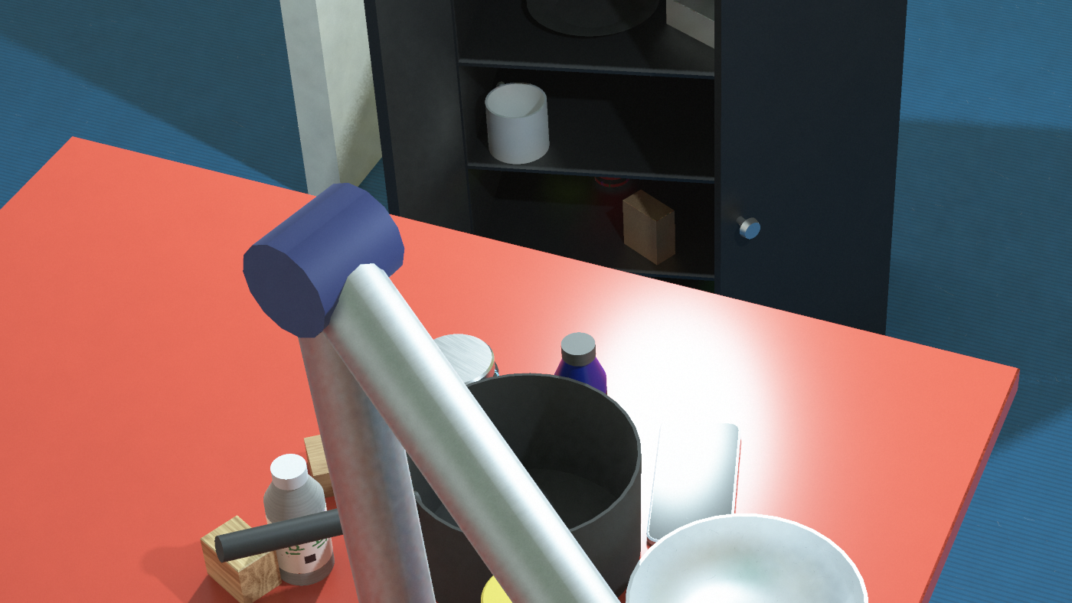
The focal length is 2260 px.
lens-to-block at (243, 572) distance - 1.9 metres
greater camera distance (the point at (406, 518), the phone at (693, 474)) - the phone at (693, 474)
the point at (502, 174) vs the point at (845, 594) nearer camera - the point at (845, 594)
